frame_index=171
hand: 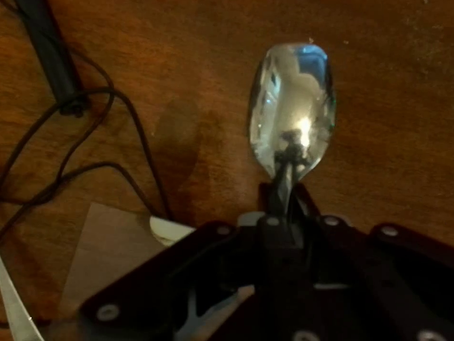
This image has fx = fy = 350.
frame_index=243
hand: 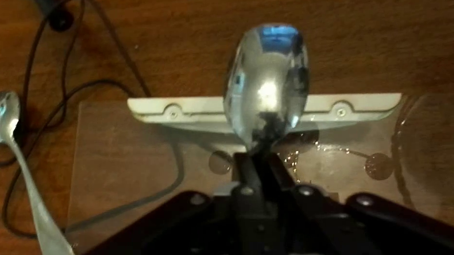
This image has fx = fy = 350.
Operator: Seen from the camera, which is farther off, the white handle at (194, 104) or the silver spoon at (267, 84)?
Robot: The white handle, by depth.
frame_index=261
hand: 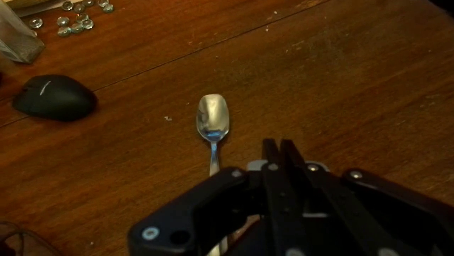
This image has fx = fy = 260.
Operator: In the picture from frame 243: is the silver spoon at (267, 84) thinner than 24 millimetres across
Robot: no
